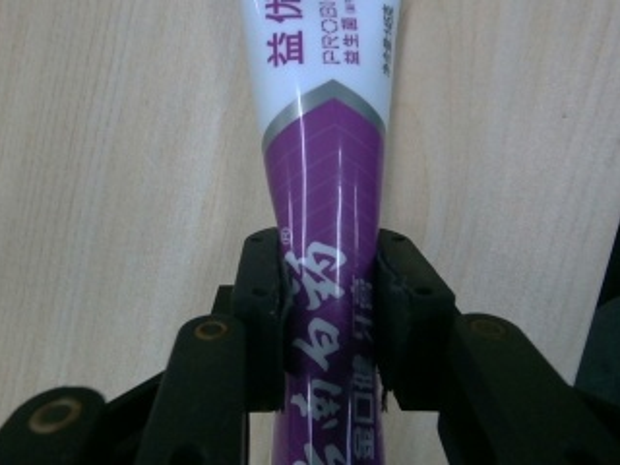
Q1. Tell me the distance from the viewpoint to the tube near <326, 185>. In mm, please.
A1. Estimated at 76 mm.

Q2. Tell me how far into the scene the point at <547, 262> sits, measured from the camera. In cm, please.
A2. The point at <547, 262> sits about 11.8 cm away.

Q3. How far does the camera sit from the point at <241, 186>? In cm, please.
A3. Depth: 11.7 cm.

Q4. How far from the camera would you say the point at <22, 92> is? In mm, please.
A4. 116 mm or so.

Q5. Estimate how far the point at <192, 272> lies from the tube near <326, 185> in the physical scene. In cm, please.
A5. That's roughly 5.9 cm.

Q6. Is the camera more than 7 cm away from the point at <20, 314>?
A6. Yep

